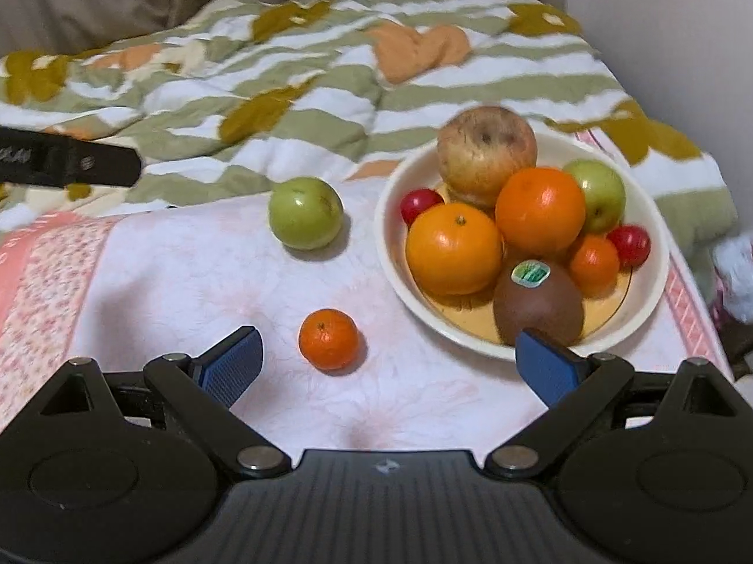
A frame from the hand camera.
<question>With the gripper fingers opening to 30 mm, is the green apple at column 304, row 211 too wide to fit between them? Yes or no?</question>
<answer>yes</answer>
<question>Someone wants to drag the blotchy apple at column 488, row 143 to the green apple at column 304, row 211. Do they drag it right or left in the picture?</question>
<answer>left</answer>
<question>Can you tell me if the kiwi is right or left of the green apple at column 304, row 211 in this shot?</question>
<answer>right</answer>
